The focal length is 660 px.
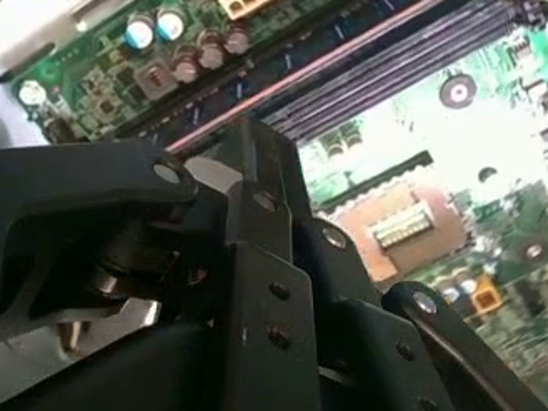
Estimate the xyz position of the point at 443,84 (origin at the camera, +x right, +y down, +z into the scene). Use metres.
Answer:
(0.055, -0.040, 0.216)

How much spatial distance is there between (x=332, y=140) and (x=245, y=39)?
0.051 m

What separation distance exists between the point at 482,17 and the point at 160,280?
0.139m

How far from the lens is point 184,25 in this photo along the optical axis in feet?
0.634

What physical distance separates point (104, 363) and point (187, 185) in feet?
0.142

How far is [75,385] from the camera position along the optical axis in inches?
2.78

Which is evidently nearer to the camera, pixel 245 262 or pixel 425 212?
pixel 245 262

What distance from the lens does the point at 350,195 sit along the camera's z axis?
0.778ft

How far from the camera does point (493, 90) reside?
0.719ft

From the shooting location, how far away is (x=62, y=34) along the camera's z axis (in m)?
0.207

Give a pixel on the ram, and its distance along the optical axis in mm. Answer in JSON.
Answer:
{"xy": [352, 42], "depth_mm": 173}

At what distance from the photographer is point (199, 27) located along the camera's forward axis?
199mm

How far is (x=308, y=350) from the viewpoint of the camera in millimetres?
84

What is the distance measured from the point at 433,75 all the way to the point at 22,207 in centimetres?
16.2

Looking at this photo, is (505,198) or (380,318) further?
(505,198)

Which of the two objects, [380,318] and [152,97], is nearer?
[380,318]

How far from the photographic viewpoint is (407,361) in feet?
0.301

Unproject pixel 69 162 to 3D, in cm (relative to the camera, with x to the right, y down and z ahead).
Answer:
(-3.1, -0.7, 9.8)
